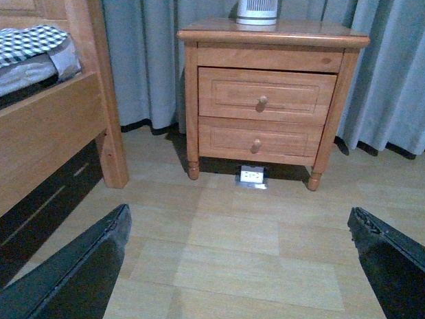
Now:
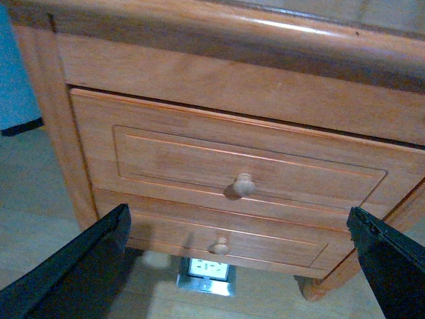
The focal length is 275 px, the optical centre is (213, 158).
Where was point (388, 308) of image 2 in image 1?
on the gripper
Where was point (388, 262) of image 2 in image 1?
on the gripper
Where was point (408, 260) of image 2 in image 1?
on the gripper
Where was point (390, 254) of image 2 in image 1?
on the gripper
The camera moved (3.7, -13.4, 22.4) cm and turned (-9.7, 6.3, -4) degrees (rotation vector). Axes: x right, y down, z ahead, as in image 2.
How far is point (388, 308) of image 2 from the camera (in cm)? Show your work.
Same point in image 1: it moves with the camera, so can't triangulate
Depth ≈ 8.2 cm
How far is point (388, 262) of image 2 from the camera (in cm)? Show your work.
Same point in image 1: it moves with the camera, so can't triangulate
Depth ≈ 8.1 cm
